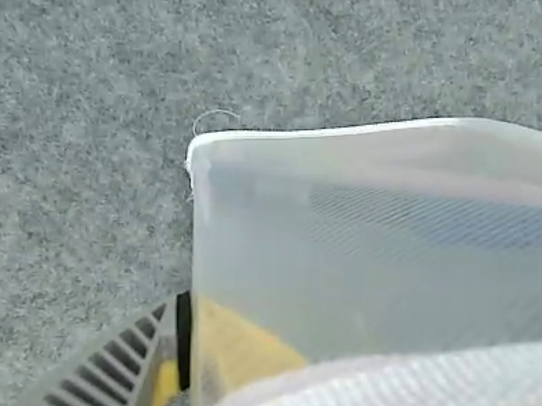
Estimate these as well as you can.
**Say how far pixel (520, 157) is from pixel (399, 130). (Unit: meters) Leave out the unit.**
0.040

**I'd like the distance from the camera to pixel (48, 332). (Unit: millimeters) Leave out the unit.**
253

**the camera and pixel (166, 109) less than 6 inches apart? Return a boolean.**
false

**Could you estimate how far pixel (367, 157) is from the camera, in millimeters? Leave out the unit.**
204

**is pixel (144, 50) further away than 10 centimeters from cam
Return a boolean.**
true

